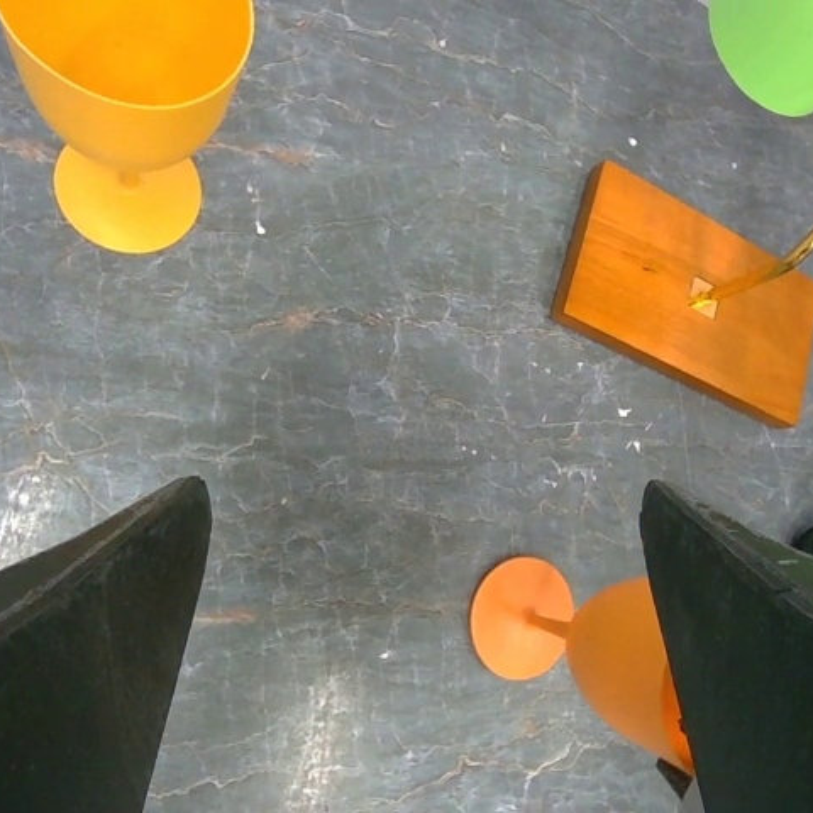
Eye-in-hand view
Aligning the TCP with the yellow cup located at <129, 63> requires a shift to the left.
Looking down the gripper's axis, the fingertips are behind the yellow cup located at <129, 63> by 246 millimetres.
